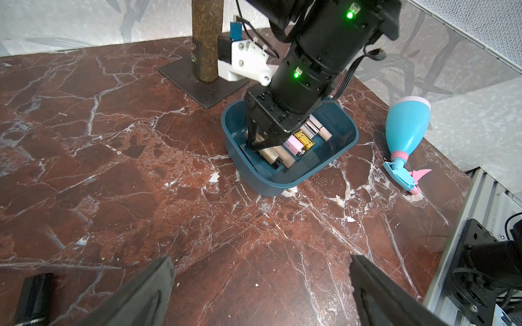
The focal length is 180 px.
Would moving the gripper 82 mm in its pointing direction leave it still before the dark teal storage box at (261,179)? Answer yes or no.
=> yes
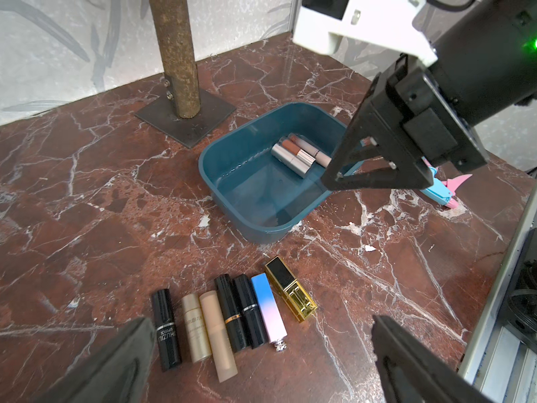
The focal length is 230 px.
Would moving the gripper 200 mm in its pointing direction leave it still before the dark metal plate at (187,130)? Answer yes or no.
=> yes
